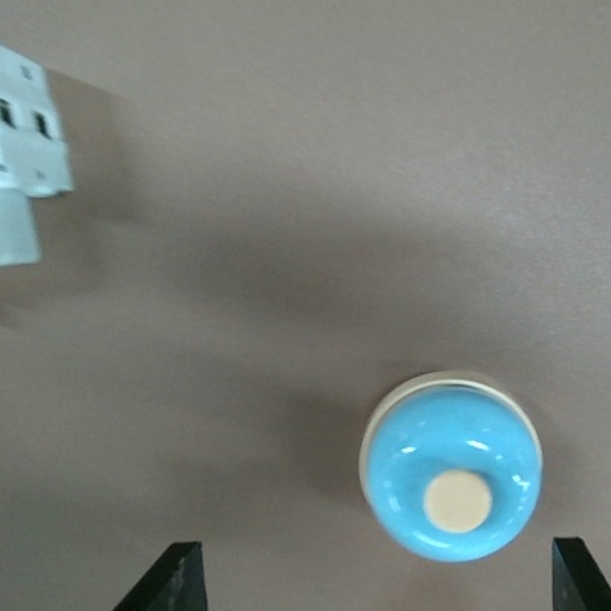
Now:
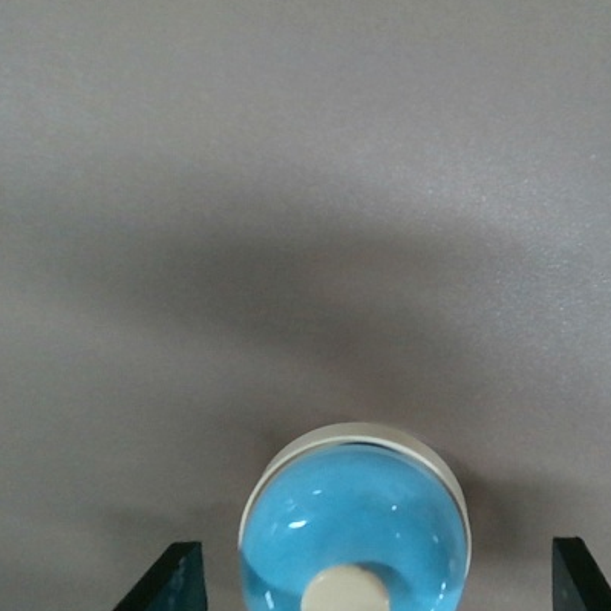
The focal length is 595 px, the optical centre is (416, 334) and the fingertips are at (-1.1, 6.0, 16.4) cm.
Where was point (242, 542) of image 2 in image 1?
[366, 465]
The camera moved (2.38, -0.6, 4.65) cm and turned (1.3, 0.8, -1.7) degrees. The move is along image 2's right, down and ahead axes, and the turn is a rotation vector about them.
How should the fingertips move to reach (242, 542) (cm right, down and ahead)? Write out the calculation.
In image 1: (366, 465)
Lens distortion: small
Without the rotation = (366, 465) rotated by (-1.3, -0.8, 1.7) degrees = (353, 478)
Shift in x = 353 − 242 = 111 px
Pixels from centre = 353 − 416 = -63 px
Depth = (focal length × move right − pixels from centre × move ahead) ÷ shift = (595 × 2.38 − (-63) × 4.65) ÷ 111 = (1416.1 − (-292.95)) ÷ 111 = 1709.05 ÷ 111 = 15.4 cm
Right of the camera = (x − centre x) × depth ÷ focal length = (242 − 416) × 15.4 ÷ 595 = -4.5 cm
Down from the camera = (y − centre y) × depth ÷ focal length = (542 − 334) × 15.4 ÷ 595 = 5.4 cm
Offset = (right, down, depth) − fingertips = (-4.5, 5.4, 15.4) − (-1.1, 6.0, 16.4) = (-3.4, -0.6, -1.0) cm
Would the fingertips close on that exact spot? maybe
